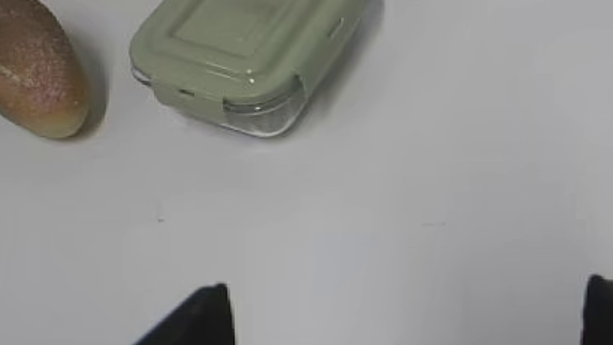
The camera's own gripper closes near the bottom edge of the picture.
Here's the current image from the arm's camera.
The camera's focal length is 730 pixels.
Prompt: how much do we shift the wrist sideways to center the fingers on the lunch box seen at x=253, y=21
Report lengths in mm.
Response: 78 left

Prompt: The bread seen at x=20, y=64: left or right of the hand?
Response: left

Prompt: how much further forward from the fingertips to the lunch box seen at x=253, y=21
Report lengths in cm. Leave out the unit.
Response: 30.7

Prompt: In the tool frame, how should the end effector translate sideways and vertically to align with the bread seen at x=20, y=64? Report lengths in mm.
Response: 206 left, 36 down

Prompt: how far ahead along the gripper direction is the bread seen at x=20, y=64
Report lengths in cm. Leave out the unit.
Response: 30.3

